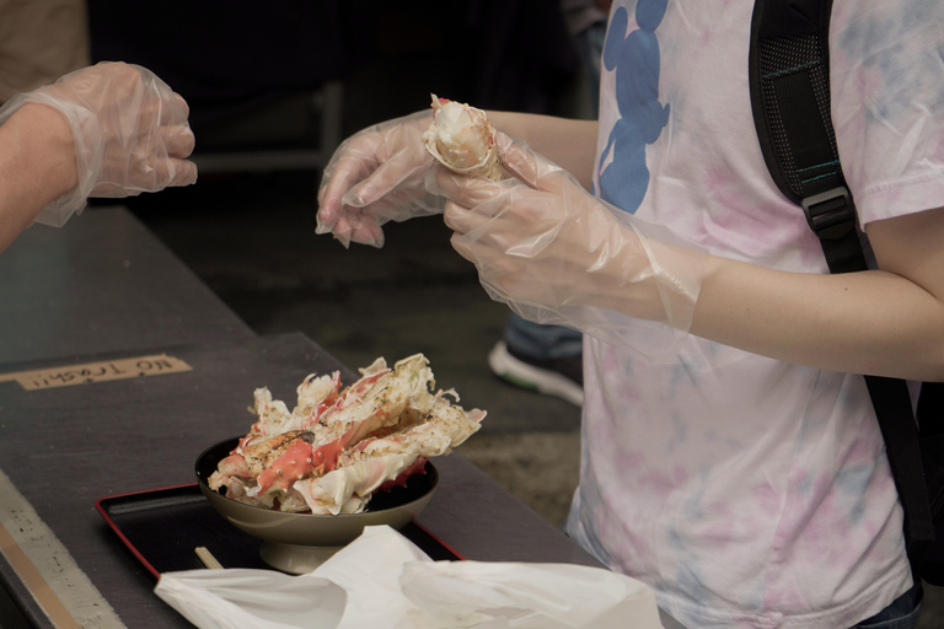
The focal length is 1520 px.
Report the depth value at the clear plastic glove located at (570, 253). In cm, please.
104.3
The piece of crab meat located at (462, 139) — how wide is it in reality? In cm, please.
4.5
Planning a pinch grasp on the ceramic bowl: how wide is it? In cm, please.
14.1
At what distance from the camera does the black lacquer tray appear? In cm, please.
111.9
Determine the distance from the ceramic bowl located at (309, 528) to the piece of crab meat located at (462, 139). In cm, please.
28.4
